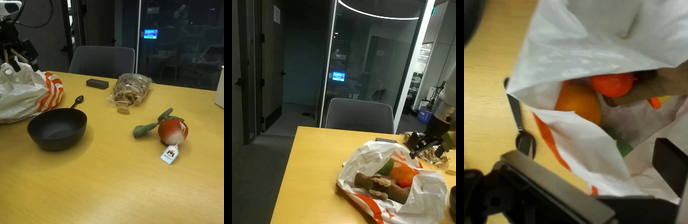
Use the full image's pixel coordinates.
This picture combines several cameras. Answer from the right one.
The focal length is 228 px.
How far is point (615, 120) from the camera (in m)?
0.354
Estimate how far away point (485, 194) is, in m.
0.105
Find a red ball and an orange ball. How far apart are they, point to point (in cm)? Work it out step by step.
Red ball: at (611, 84), depth ≈ 24.4 cm
Orange ball: at (580, 101), depth ≈ 27.7 cm
Gap across the image ≈ 3.3 cm
Depth gap = 27.7 − 24.4 = 3.3 cm
Total distance = √(gap across the image² + depth gap²) = √(3.3² + 3.3²) = 4.7 cm
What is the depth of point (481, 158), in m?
0.452
